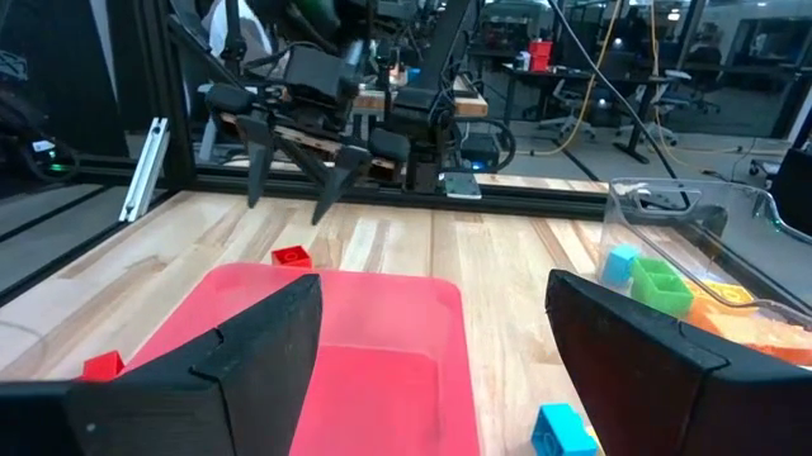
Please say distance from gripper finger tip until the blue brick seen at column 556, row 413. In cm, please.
18.9 centimeters
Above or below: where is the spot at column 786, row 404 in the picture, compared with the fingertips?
below
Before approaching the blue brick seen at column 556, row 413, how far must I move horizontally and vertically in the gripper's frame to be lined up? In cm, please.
right 8.2 centimeters / down 13.9 centimeters
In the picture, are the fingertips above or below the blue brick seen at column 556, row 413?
above
